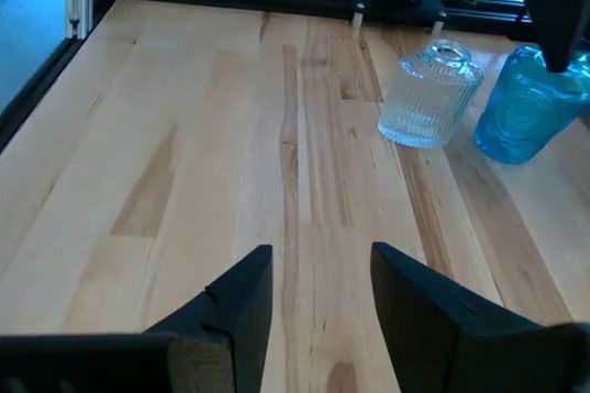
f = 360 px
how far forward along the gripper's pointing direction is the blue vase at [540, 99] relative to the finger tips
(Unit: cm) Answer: 18.2 cm
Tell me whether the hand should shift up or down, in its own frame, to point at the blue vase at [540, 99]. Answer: Up
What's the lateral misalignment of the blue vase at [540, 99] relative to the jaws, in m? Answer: Right: 0.180 m
